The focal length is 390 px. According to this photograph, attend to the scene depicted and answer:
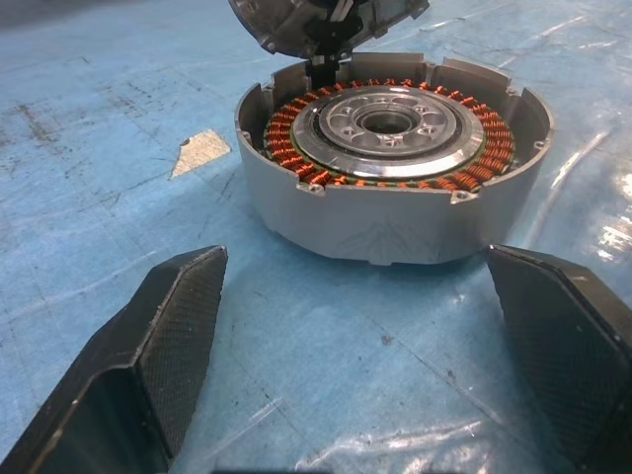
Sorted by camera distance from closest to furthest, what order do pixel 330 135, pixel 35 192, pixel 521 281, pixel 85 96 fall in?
pixel 521 281
pixel 330 135
pixel 35 192
pixel 85 96

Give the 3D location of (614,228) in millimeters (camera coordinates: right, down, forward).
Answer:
(99, -2, 128)

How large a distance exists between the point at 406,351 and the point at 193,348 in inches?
2.05

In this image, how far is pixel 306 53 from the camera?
138 mm

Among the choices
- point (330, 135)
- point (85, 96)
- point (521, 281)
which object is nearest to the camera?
point (521, 281)

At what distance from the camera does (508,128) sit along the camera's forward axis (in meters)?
0.124

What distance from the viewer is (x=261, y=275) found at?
11.8 centimetres

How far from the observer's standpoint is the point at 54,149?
175mm

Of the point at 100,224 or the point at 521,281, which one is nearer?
the point at 521,281

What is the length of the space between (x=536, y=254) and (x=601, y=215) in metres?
0.064

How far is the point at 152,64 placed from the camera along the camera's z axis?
24.3cm

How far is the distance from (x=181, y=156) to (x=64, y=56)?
17.1 cm

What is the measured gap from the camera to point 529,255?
89 millimetres

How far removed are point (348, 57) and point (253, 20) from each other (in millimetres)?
42

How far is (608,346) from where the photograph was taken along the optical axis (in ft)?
0.198

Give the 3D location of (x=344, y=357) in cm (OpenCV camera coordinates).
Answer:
(0.7, 3.1, 9.8)

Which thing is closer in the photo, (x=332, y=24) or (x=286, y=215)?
(x=286, y=215)

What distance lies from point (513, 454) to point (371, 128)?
0.098 metres

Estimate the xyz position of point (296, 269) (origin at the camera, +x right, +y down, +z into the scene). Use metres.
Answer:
(-0.006, 0.010, 0.119)

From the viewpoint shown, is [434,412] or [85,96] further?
[85,96]

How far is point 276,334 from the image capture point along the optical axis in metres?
0.103

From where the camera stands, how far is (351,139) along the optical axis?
0.380ft

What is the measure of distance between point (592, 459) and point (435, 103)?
10.6 centimetres
